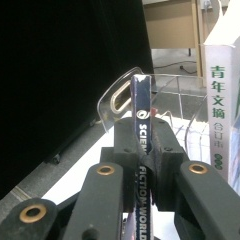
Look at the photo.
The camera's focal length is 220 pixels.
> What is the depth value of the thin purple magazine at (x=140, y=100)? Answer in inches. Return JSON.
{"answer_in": 3.8}
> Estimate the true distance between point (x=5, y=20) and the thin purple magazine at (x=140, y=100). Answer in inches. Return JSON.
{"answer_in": 45.8}
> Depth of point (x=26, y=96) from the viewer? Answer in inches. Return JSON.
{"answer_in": 46.1}
